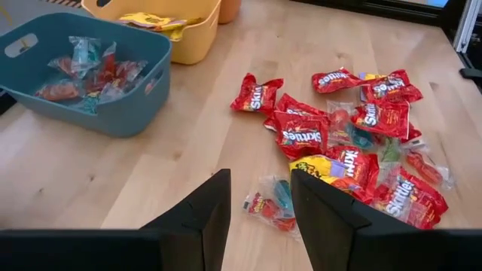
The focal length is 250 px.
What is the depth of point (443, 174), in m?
0.310
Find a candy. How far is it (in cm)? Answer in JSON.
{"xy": [302, 138], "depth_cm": 31.6}
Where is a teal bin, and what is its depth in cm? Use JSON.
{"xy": [124, 115], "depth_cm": 27.8}
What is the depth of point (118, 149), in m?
0.306
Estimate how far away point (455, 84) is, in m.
0.452
